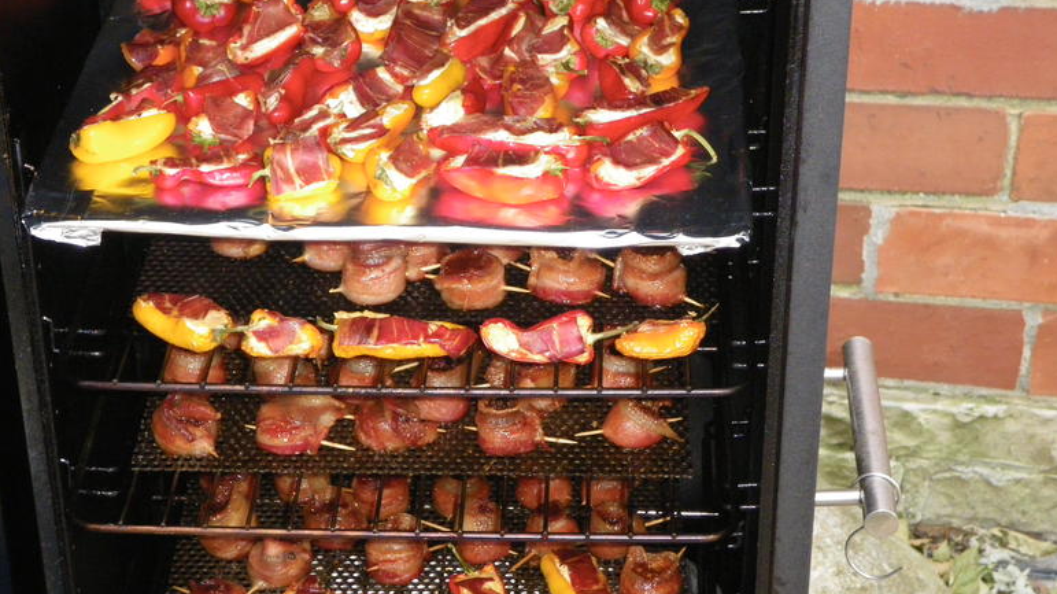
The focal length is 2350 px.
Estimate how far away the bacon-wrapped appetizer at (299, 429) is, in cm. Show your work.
Endpoints: (256, 417), (342, 417)
Actual span ≈ 4.8 cm
Span in the image = 342 - 256 = 86 px
Distance from the camera = focal length * actual span / span in the image = 2350 * 4.8 / 86 = 131.2 cm
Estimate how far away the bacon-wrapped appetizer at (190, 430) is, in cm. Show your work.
Endpoints: (150, 425), (220, 425)
Actual span ≈ 4.0 cm
Span in the image = 220 - 150 = 70 px
Distance from the camera = focal length * actual span / span in the image = 2350 * 4.0 / 70 = 134.3 cm
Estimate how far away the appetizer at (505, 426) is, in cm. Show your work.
Endpoints: (475, 430), (543, 430)
Actual span ≈ 3.8 cm
Span in the image = 543 - 475 = 68 px
Distance from the camera = focal length * actual span / span in the image = 2350 * 3.8 / 68 = 131.3 cm
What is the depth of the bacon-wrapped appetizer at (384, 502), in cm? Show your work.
Endpoints: (351, 492), (411, 492)
Actual span ≈ 3.8 cm
Span in the image = 411 - 351 = 60 px
Distance from the camera = focal length * actual span / span in the image = 2350 * 3.8 / 60 = 148.8 cm
